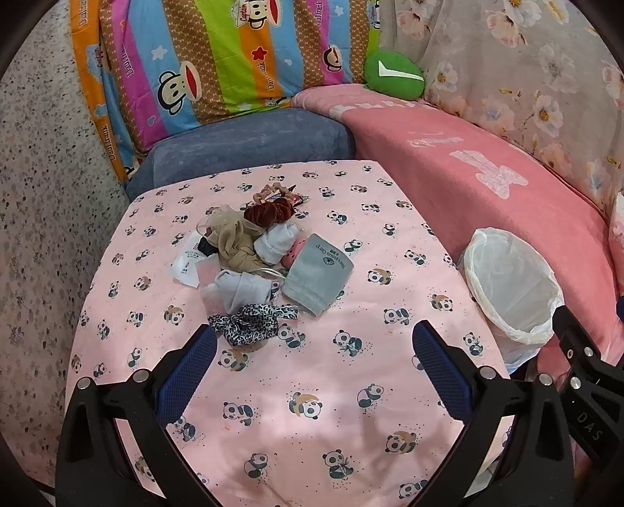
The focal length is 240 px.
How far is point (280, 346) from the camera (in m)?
0.271
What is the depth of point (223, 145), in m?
0.677
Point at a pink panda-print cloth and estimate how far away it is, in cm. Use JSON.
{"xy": [326, 412], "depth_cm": 21.6}
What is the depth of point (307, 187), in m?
0.493
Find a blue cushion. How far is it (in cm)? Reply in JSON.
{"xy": [278, 136], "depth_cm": 74.8}
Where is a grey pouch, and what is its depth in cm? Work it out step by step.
Position in the image: (317, 277)
Opposite edges: (294, 261), (340, 290)
Span in the image = √((340 - 294)² + (290 - 261)²) = 54 px
Actual span ≈ 7.1 cm
Distance from the camera = focal length × actual span / span in the image = 240 × 7.1 / 54 = 31.6 cm
